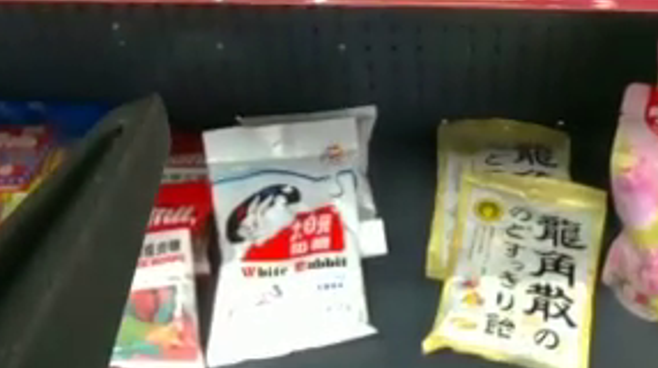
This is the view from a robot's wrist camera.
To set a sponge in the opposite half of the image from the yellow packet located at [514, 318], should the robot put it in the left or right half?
left
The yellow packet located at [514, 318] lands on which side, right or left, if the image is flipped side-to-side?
left
